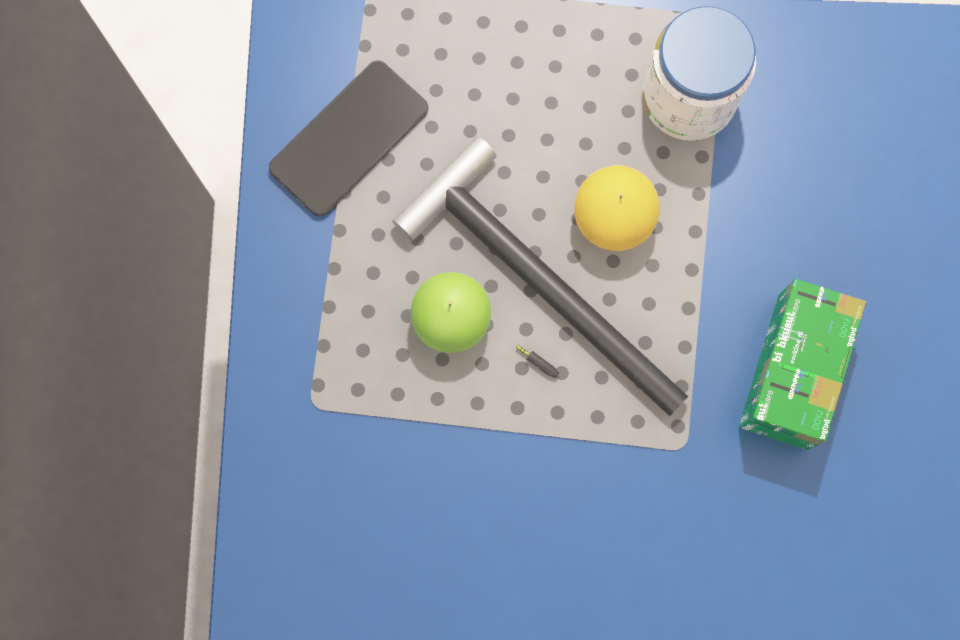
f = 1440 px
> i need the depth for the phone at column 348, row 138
Close to 1.33 m.
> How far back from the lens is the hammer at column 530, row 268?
Looks like 1.29 m.
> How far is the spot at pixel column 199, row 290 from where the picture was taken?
Roughly 2.10 m.
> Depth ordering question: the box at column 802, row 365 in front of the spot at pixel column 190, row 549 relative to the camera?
Yes
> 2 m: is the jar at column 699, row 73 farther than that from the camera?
No
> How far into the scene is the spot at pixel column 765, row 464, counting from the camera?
The depth is 1.29 m.
